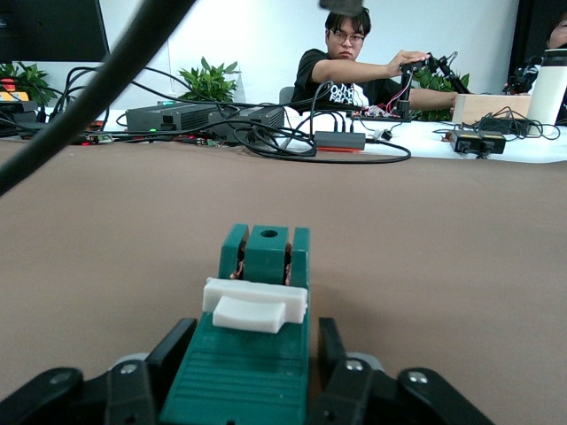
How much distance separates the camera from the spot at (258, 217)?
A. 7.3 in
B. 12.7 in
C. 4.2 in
B
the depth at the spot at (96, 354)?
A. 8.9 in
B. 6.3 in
B
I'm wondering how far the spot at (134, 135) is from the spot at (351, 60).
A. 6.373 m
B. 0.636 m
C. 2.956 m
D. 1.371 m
D
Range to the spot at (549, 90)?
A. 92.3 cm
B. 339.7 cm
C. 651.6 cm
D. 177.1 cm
A
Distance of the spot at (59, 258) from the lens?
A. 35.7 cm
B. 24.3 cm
B
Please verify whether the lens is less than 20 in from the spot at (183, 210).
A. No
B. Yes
B
